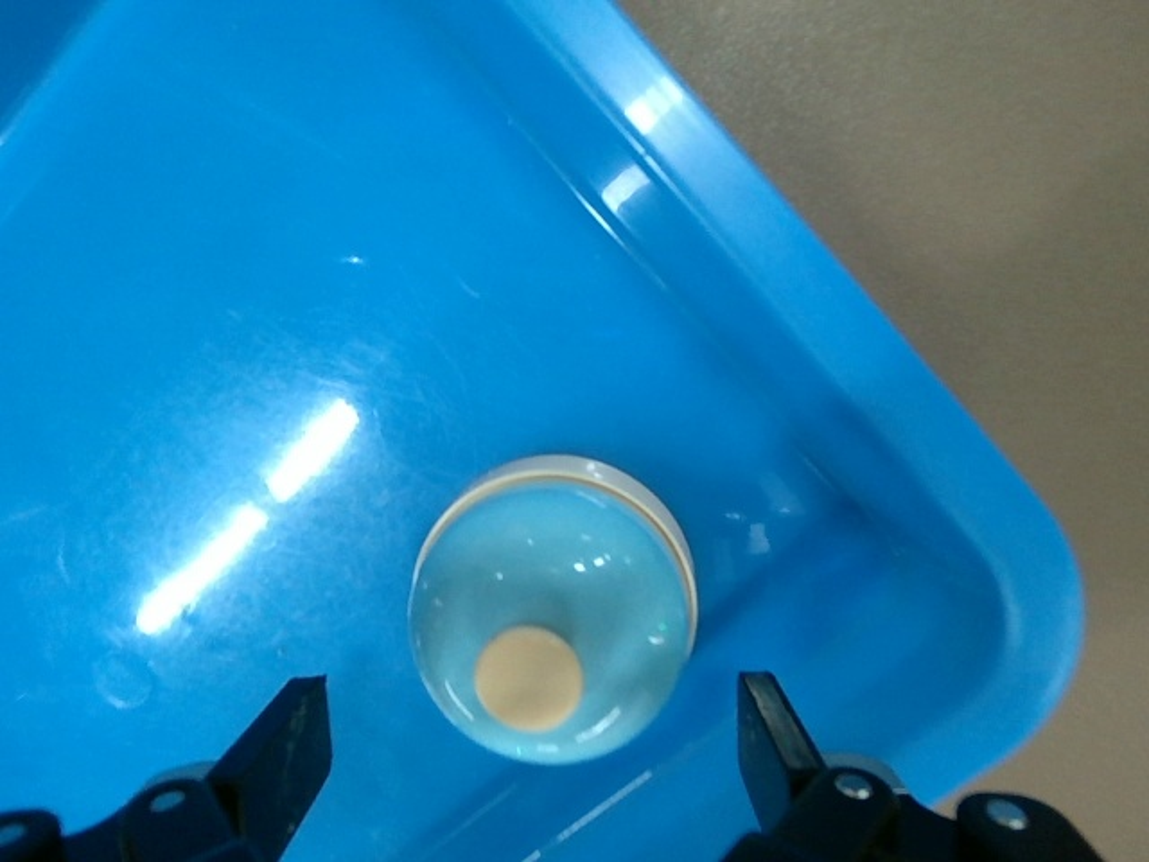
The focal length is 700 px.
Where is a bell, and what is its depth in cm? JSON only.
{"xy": [553, 609], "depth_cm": 12.8}
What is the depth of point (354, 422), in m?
0.164
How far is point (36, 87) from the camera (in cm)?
15.3
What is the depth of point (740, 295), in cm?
12.7
